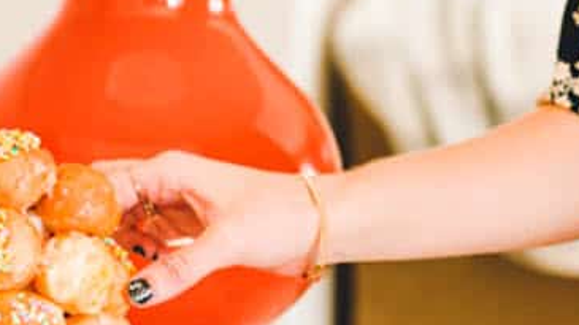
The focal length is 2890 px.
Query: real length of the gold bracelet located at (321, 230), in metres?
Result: It comes to about 0.07 meters.
